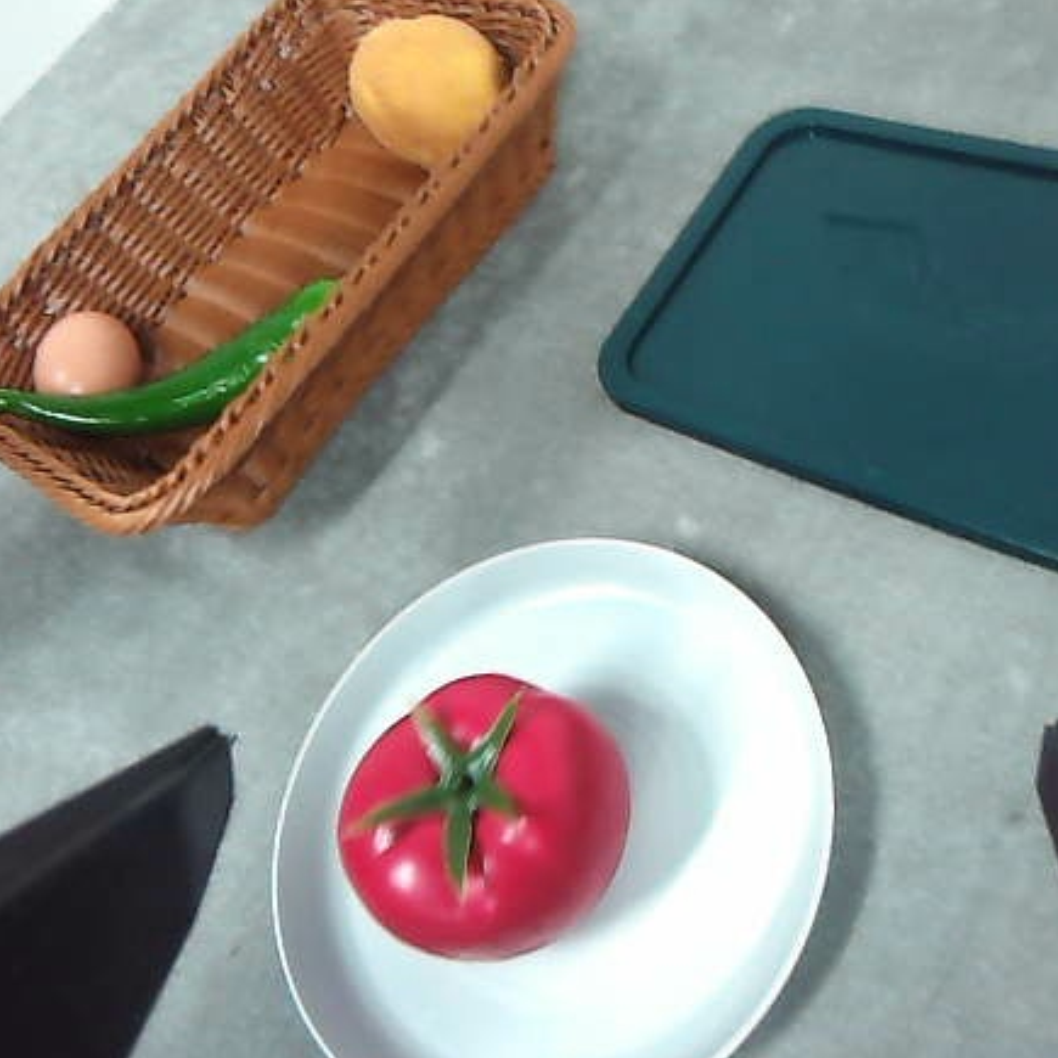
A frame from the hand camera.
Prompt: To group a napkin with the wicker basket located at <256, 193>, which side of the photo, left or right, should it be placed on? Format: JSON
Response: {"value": "left"}

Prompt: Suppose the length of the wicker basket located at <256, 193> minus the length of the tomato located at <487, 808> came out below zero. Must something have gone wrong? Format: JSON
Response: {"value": "yes"}

